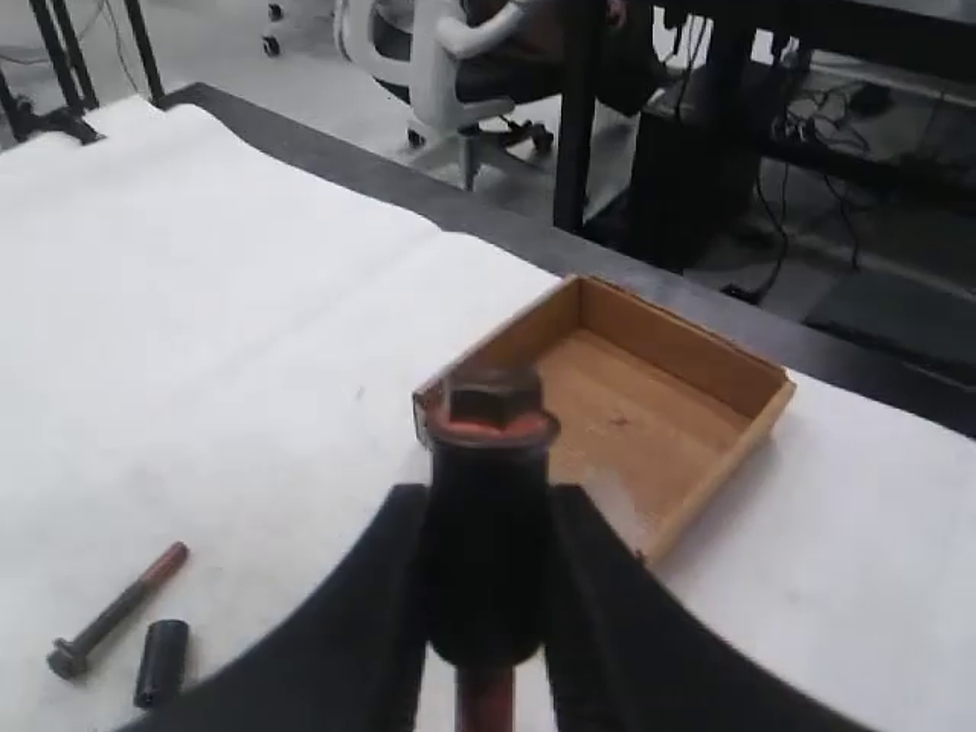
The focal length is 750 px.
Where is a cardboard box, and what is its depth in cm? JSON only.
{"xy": [648, 400], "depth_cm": 46.3}
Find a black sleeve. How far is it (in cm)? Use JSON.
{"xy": [485, 505], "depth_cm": 10.3}
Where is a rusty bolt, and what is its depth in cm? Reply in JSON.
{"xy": [485, 403], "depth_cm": 10.6}
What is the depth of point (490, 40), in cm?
142.8
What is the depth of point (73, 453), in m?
0.429
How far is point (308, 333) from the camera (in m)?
0.509
